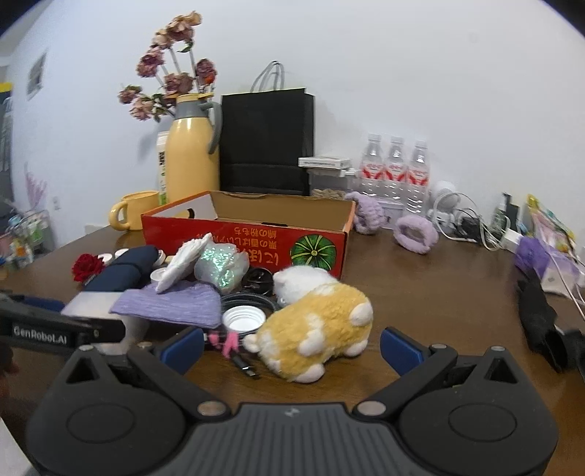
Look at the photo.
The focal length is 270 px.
Say the depth of the white screw cap at <243, 318>.
About 25.3 cm
How far away from the viewer does the yellow-and-white plush toy animal at <316, 331> sit?
About 18.5 cm
Next: depth of the surface at <309, 134> minus depth of the surface at <128, 201>.
About 12.3 cm
Tell me how far into the scene the surface at <421, 273> sits, measured from the camera.
About 39.0 cm
depth of the surface at <335, 229>
About 54.4 cm
So which is further, the surface at <371, 89> or the surface at <196, 308>?
The surface at <371, 89>
Camera-to-surface at <208, 274> range?
About 29.5 cm
How much is the distance from the yellow-and-white plush toy animal at <316, 331> to the white screw cap at <243, 318>?
About 9.3 cm
